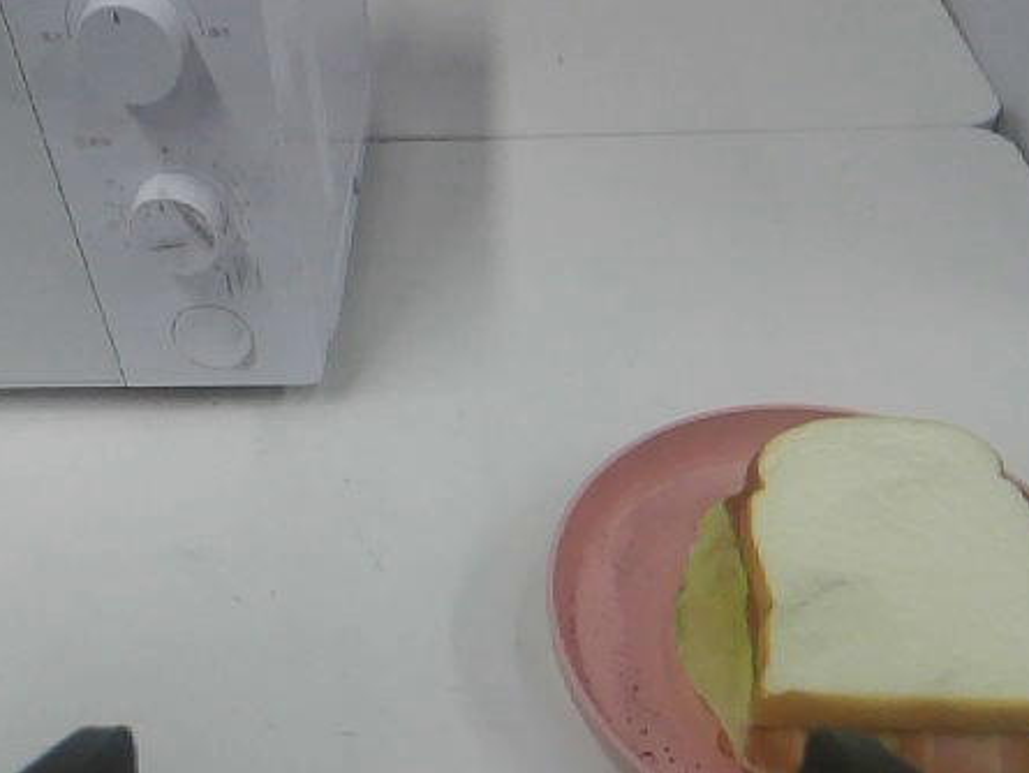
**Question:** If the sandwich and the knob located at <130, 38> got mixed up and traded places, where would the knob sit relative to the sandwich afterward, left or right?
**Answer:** Right

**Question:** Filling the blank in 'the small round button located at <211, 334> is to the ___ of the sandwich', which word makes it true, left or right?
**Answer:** Left

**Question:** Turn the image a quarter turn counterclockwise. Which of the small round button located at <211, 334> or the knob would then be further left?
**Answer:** The knob

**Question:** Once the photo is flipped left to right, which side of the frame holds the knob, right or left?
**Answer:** Right

